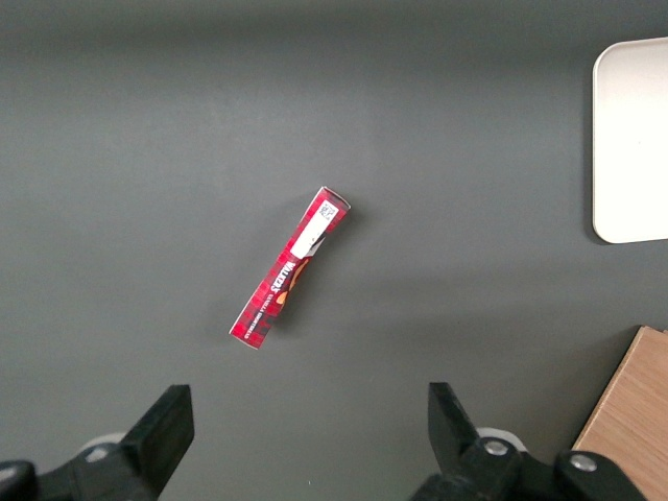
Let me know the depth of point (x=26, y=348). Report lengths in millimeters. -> approximately 585 millimeters
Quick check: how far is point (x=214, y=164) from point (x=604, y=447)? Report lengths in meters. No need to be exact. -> approximately 0.68 meters
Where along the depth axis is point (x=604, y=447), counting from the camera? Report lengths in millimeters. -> approximately 581 millimeters
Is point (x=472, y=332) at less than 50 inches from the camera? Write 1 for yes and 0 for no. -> 1
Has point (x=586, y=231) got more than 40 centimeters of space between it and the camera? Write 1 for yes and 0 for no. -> 1
